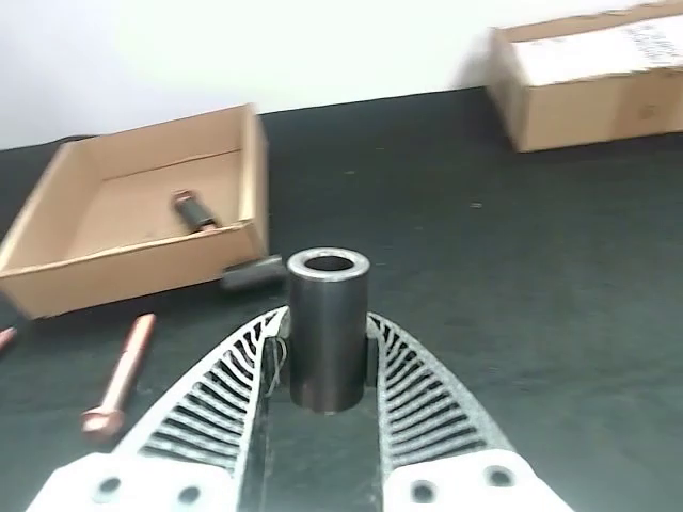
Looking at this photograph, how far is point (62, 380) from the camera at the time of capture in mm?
267

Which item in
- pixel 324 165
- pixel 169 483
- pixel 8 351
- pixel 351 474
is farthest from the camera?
pixel 324 165

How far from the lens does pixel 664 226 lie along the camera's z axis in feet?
0.918

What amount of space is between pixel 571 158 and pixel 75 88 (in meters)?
0.437

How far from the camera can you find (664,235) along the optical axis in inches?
10.82

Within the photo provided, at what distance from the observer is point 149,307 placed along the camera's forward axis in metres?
0.299

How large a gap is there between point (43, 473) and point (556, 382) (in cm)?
24.4

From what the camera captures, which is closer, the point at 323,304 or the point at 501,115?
the point at 323,304

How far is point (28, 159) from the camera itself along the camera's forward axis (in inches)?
19.02

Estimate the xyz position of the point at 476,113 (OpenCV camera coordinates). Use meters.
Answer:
(0.104, -0.122, 0.411)

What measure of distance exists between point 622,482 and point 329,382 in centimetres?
14.0

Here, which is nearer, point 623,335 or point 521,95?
point 623,335

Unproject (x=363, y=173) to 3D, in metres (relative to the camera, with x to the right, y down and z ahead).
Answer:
(0.007, -0.064, 0.372)

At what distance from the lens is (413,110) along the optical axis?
0.432 m

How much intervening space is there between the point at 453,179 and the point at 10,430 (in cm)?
30.5

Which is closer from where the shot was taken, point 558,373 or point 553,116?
point 558,373

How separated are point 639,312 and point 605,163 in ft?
0.435

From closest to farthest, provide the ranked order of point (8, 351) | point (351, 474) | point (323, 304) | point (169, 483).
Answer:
point (169, 483)
point (323, 304)
point (351, 474)
point (8, 351)

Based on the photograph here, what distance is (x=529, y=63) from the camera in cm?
36.9

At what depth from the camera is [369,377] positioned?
0.125 m

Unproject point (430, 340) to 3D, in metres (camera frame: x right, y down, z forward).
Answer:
(0.040, 0.044, 0.248)

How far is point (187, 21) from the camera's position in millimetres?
413

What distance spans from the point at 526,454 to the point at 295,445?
0.100 m
